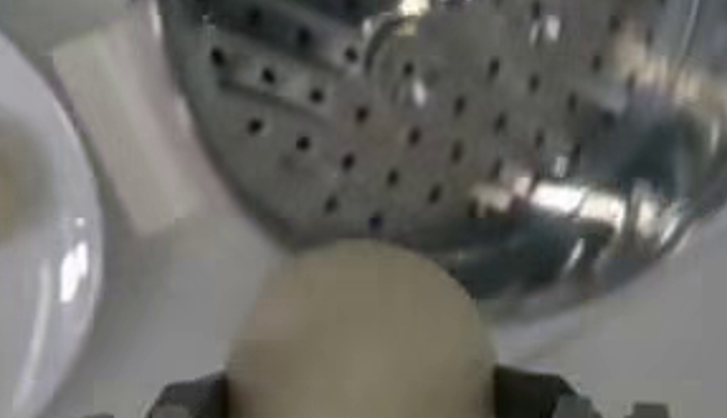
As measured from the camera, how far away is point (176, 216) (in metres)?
0.334

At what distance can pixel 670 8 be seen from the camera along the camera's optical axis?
17.11 inches

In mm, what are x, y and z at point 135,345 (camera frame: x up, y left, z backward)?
(-90, 150, -542)

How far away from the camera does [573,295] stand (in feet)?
1.228

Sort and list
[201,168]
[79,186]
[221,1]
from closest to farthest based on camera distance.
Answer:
1. [201,168]
2. [221,1]
3. [79,186]

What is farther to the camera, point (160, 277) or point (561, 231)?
point (160, 277)

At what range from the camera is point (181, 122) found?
0.318 m

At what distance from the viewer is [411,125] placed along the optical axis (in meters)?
0.407

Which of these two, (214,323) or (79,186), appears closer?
(79,186)

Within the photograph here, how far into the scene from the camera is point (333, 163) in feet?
1.317

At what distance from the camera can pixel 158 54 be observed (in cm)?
30.8

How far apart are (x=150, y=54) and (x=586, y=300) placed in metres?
0.215

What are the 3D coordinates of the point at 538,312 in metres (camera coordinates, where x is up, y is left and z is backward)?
(-0.046, -0.077, -0.370)

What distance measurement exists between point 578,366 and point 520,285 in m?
0.306

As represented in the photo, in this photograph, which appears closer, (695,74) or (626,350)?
(695,74)

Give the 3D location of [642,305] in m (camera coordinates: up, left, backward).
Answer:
(-0.077, -0.221, -0.669)

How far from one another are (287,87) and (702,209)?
0.652 ft

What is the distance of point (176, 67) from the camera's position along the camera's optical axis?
1.012 ft

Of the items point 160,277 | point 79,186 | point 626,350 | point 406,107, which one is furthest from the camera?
point 626,350

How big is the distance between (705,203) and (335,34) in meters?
0.187

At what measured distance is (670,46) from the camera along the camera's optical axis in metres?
0.436

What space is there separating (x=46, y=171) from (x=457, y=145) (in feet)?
0.793

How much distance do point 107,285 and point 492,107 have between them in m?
0.271
